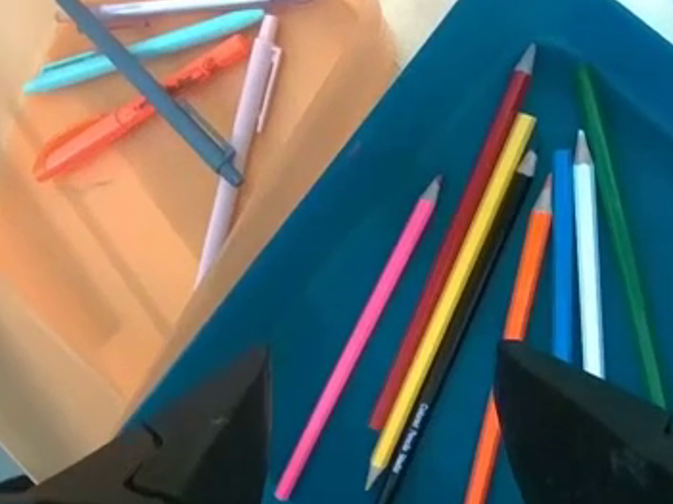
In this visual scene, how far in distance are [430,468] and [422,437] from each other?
0.047 ft

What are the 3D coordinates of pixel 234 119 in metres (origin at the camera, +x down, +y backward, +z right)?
(-0.062, -0.289, -0.047)

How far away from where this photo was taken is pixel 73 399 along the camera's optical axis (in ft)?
1.135

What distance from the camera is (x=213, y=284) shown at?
278 mm

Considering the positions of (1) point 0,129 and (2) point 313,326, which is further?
(1) point 0,129

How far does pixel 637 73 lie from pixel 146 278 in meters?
0.239

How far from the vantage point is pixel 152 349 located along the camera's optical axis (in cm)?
32.5

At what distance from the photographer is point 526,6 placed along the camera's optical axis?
211mm

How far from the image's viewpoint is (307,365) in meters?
0.290

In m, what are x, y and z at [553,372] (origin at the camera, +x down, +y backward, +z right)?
(0.017, -0.089, 0.031)

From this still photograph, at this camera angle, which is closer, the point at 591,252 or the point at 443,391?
the point at 591,252

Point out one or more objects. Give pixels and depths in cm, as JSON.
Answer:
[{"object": "pencils", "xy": [476, 286], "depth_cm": 25.3}]

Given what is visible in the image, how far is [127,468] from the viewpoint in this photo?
0.206ft

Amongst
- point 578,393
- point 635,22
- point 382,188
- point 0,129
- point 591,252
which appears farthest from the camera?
point 0,129

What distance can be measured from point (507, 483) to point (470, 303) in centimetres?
7.8

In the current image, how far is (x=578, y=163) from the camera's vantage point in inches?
9.14

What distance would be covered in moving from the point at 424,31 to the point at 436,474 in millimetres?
189

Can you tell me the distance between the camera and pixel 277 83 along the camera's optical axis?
27.9 centimetres
